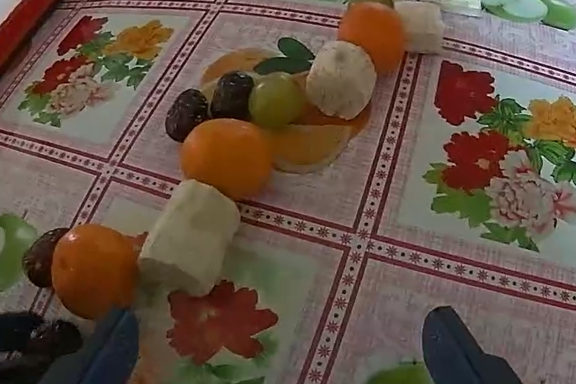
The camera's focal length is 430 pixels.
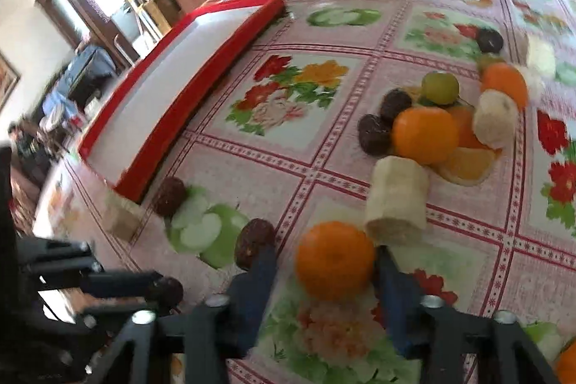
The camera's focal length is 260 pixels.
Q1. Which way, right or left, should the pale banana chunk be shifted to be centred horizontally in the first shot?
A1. right

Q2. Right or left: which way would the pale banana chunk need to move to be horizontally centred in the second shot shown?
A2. left

